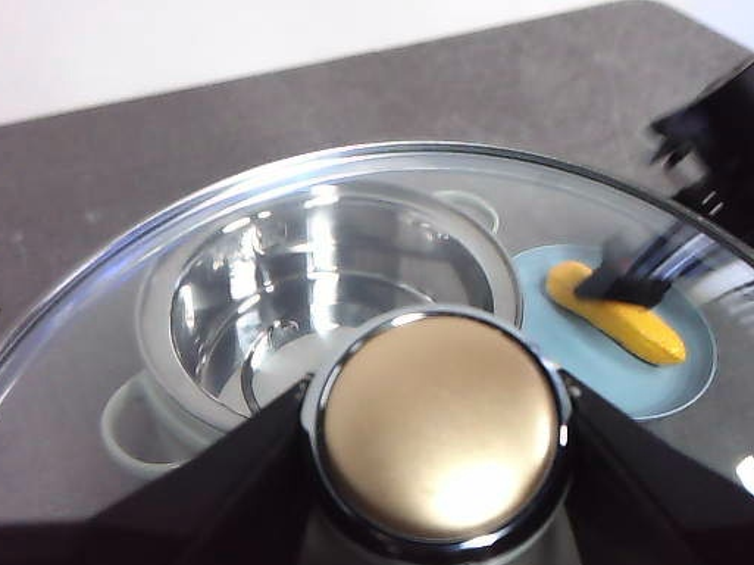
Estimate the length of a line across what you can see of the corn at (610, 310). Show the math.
Physical span ~ 13.3 cm
Opposite edges: (550, 269), (682, 360)
Apparent span = sqrt((682 - 550)**2 + (360 - 269)**2) = 160 px
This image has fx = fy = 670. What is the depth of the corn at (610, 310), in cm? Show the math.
Depth = focal length * physical span / apparent span = 670 * 13.3 / 160 = 55.7 cm
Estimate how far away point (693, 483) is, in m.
0.09
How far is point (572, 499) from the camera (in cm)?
11.3
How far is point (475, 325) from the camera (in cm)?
10.8
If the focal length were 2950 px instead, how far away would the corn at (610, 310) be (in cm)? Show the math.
Depth = focal length * physical span / apparent span = 2950 * 13.3 / 160 = 245.2 cm
